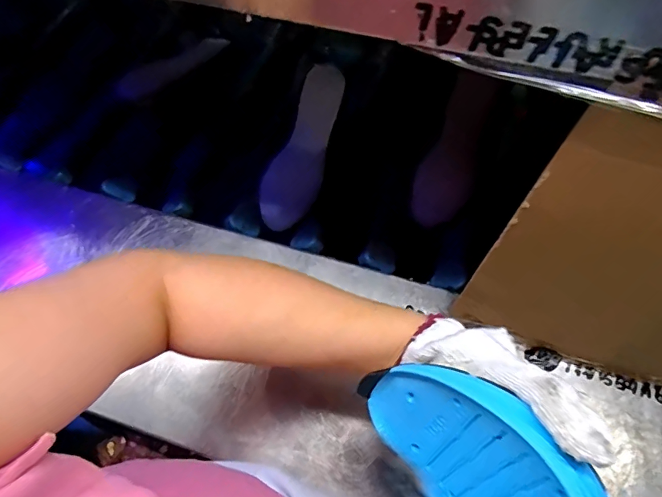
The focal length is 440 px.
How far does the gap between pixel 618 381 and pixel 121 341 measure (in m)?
0.462

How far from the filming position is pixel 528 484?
233mm

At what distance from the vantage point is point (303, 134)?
0.578 m

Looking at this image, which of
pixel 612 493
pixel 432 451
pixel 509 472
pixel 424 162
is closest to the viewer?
pixel 509 472

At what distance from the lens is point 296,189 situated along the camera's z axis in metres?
0.596

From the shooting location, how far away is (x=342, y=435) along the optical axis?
443 mm

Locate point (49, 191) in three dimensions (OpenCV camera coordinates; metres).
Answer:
(-0.404, -0.082, 0.632)

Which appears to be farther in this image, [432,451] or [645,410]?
[645,410]

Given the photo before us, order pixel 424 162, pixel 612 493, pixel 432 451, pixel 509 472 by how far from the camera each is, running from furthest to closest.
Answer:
pixel 424 162 > pixel 612 493 > pixel 432 451 > pixel 509 472

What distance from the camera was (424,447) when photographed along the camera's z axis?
0.275m

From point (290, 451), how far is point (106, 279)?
0.268 m

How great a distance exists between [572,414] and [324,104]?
46.1 cm

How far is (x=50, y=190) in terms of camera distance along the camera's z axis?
63.5cm

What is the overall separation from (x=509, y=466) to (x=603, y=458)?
0.179 feet

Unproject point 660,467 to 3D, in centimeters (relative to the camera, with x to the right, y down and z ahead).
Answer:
(31.2, 20.7, 41.6)

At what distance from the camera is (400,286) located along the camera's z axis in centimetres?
49.7

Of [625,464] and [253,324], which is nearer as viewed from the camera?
[253,324]

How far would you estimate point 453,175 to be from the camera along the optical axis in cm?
52.2

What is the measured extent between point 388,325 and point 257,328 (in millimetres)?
93

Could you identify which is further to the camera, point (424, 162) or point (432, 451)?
point (424, 162)

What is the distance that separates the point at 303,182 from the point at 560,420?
0.442 metres

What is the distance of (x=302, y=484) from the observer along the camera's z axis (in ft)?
1.388

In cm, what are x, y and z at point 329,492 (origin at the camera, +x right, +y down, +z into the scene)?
(-0.2, 23.0, 41.6)
